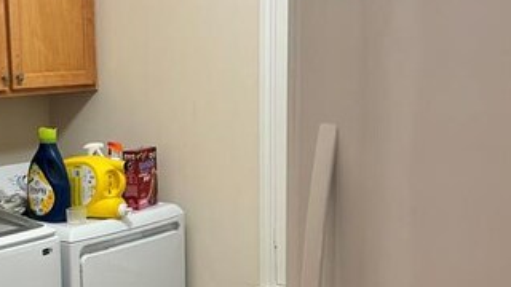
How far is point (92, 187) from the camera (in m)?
3.131
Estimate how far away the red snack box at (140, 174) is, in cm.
331.6
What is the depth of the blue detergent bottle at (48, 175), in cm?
306.8
